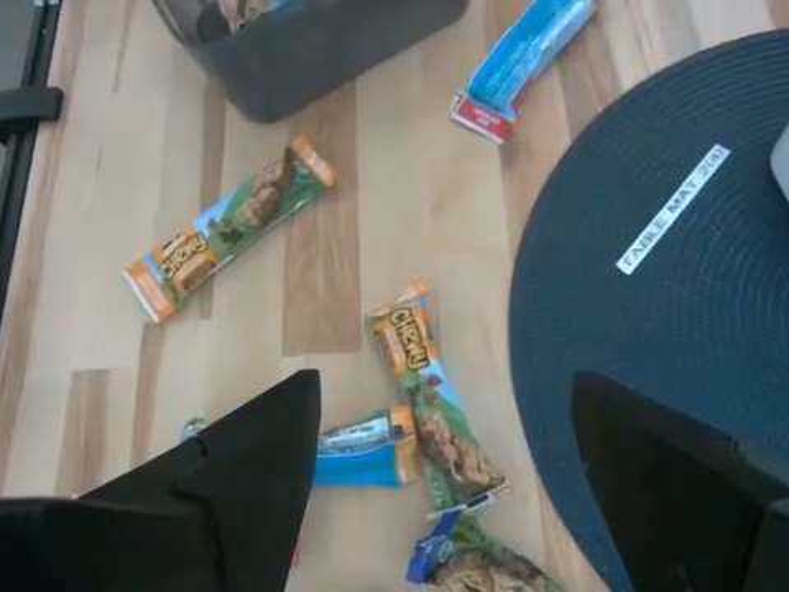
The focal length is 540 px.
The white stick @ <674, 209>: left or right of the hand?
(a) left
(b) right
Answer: (b) right
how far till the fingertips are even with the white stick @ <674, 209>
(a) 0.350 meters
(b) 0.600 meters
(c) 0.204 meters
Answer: (c) 0.204 meters
